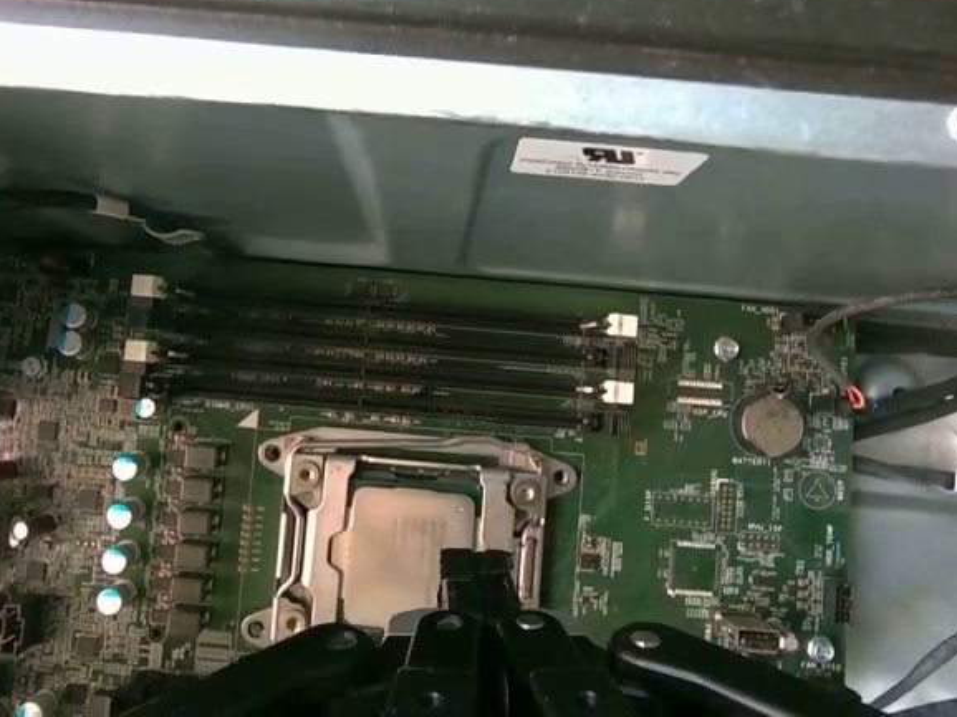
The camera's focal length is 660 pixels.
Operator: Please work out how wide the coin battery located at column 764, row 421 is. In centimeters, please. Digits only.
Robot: 2.3
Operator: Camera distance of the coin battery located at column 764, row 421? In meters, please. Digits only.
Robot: 0.210
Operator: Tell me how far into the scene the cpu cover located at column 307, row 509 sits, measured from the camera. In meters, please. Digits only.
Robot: 0.210
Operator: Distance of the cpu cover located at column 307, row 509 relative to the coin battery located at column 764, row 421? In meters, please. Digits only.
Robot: 0.149
